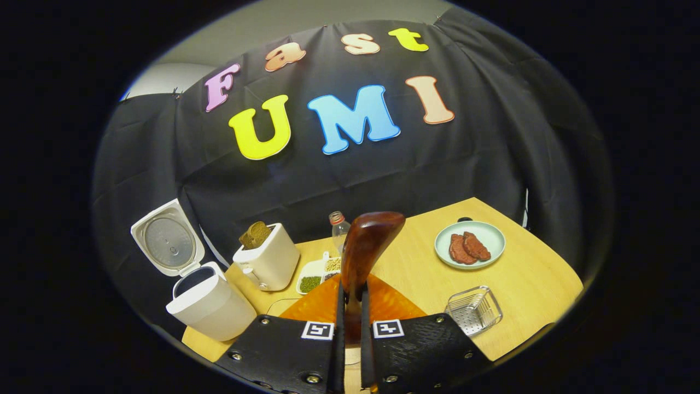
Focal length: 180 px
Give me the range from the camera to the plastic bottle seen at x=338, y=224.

Its depth is about 0.377 metres.

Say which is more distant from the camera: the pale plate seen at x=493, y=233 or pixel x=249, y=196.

That would be pixel x=249, y=196.

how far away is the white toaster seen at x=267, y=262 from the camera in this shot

Depth: 0.429 metres.

